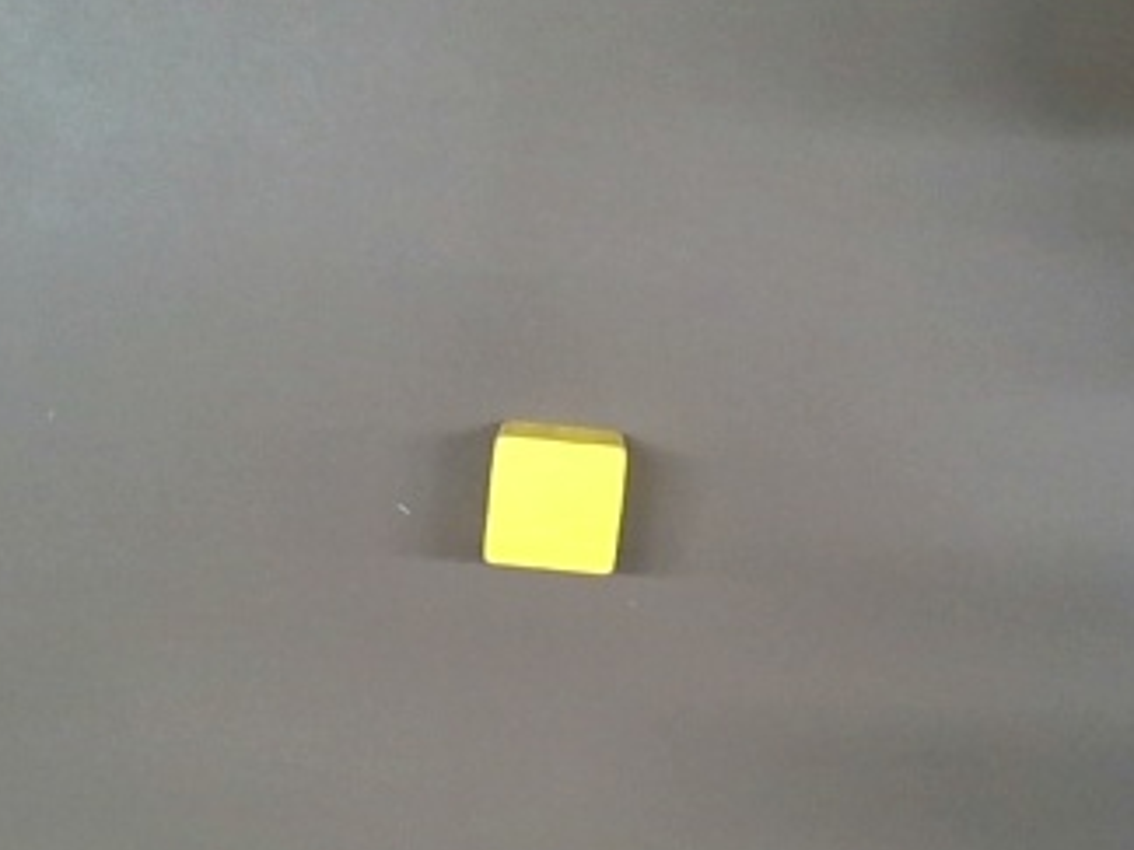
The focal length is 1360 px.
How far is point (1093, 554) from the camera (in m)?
0.56
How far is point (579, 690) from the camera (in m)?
0.57
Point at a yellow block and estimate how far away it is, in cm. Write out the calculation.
Location: (554, 501)
Edges: (486, 491), (629, 505)
Size in pixels = √((629 - 486)² + (505 - 491)²) = 144 px
Actual size ≈ 5.3 cm
Distance from the camera = focal length × actual size / size in pixels = 1360 × 5.3 / 144 = 50.1 cm
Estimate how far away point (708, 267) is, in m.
0.54
